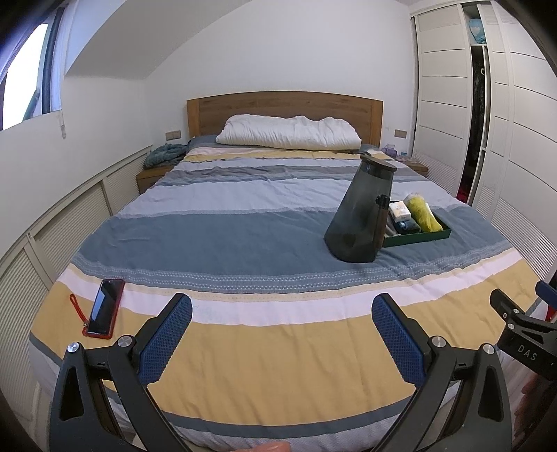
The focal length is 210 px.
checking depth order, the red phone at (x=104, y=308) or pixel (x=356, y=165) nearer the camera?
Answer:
The red phone at (x=104, y=308)
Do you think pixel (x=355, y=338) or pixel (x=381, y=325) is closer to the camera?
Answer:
Pixel (x=381, y=325)
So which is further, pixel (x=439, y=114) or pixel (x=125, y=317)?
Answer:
Pixel (x=439, y=114)
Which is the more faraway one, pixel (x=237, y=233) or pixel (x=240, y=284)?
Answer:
Pixel (x=237, y=233)
